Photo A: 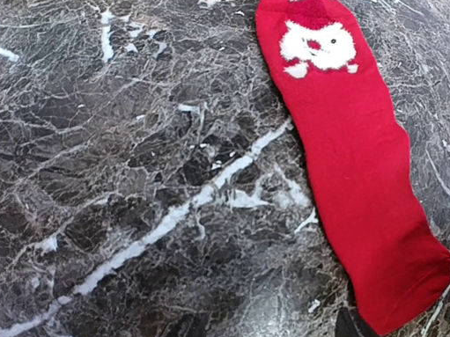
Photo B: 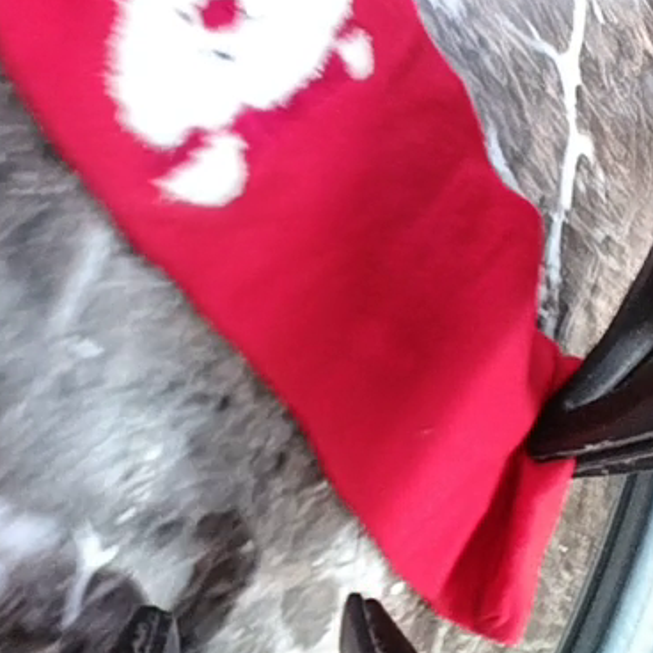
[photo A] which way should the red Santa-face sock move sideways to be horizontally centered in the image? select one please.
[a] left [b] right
a
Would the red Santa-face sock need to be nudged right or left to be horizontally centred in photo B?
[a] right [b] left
a
